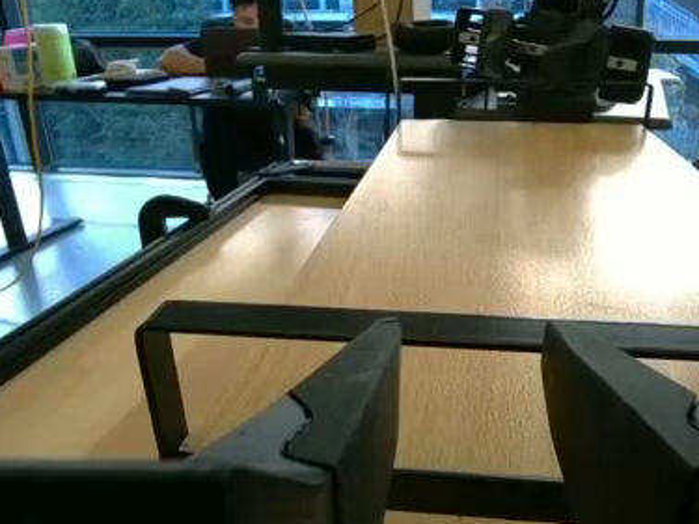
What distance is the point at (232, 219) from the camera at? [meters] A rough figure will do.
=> roughly 0.74 meters
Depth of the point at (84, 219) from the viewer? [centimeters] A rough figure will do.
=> roughly 316 centimeters
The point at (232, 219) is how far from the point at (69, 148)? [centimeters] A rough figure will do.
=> roughly 328 centimeters
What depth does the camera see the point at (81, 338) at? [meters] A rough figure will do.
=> roughly 0.49 meters
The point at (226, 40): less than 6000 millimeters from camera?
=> yep
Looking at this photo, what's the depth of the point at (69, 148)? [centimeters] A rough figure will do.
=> roughly 362 centimeters
